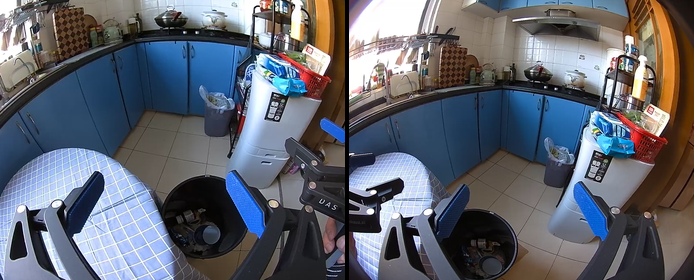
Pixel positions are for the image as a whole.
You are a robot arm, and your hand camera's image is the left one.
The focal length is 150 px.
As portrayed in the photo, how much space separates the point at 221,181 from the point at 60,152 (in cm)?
49.0

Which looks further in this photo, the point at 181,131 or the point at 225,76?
the point at 181,131

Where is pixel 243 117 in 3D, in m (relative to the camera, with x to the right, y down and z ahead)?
(0.436, -0.133, 0.829)

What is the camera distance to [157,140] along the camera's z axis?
4.178ft

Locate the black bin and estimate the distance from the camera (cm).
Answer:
(213, 182), 39.7 cm

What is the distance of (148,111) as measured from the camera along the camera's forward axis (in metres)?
1.583

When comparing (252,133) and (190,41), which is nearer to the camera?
(252,133)

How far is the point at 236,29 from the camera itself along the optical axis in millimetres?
1173

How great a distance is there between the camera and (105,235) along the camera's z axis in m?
0.217

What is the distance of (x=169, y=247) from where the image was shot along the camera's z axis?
20.9 cm

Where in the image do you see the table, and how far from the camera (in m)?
[45, 170], 0.314 m

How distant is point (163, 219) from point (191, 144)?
0.970m

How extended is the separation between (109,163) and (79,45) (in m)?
1.165

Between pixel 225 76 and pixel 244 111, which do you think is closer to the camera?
pixel 244 111

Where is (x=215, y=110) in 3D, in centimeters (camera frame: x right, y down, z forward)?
(33.0, -22.0, 108.5)

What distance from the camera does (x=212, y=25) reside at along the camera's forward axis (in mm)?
993

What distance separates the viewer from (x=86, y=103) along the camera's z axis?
73.3cm

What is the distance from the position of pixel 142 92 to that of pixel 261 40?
1.165 m

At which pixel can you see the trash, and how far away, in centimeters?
(195,228), 48.0 centimeters

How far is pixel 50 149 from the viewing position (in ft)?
1.750
